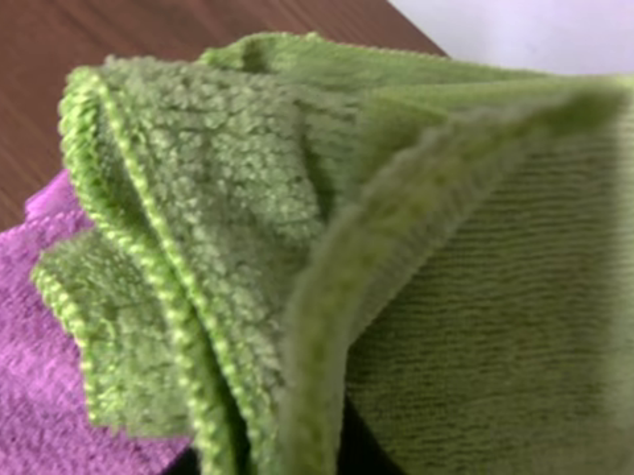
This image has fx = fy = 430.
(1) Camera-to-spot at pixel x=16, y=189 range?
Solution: approximately 18.8 cm
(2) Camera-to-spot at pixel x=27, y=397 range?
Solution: approximately 8.2 cm
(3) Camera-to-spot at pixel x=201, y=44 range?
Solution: approximately 23.1 cm
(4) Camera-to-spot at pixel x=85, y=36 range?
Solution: approximately 21.6 cm
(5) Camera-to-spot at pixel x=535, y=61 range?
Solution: approximately 26.4 cm
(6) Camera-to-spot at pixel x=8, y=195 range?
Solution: approximately 18.7 cm
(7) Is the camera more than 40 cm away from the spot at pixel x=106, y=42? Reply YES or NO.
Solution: NO
